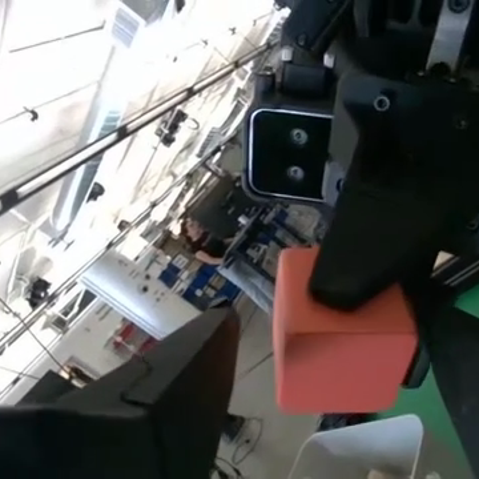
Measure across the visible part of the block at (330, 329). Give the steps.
True span ~ 3.2 cm
Edge pixels: (273, 329), (417, 329)
Apparent span = 417 - 273 = 144 px
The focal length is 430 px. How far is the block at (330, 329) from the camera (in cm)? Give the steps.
Distance = focal length * true span / apparent span = 430 * 3.2 / 144 = 9.6 cm
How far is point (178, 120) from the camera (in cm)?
487.5
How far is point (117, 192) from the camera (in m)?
4.78
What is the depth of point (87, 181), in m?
4.48
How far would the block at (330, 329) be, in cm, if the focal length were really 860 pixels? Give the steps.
Distance = focal length * true span / apparent span = 860 * 3.2 / 144 = 19.1 cm
